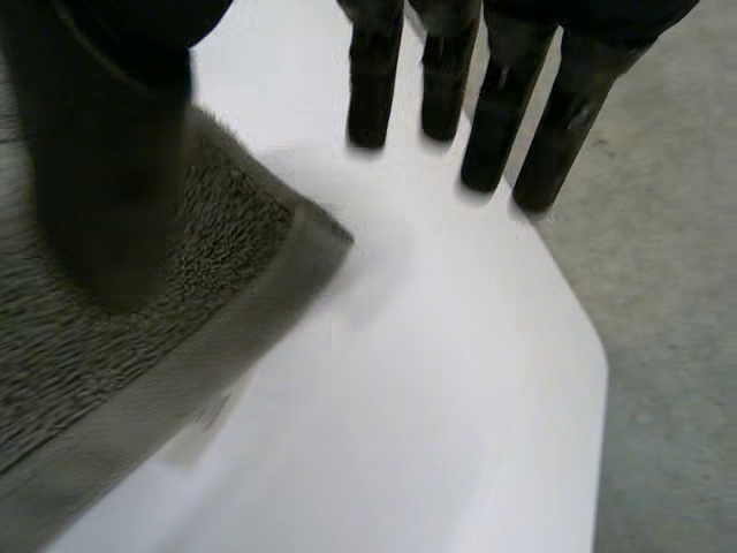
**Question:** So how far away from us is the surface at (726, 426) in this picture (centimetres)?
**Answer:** 54.2

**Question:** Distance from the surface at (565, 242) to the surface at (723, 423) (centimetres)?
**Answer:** 28.9

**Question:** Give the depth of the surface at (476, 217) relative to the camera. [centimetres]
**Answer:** 44.0

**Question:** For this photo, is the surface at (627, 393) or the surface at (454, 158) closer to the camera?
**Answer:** surface at (454, 158)

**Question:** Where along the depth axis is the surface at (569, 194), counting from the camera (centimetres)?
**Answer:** 52.4

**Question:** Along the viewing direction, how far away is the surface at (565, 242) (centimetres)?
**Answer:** 54.8

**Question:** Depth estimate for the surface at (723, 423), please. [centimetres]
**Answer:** 54.3

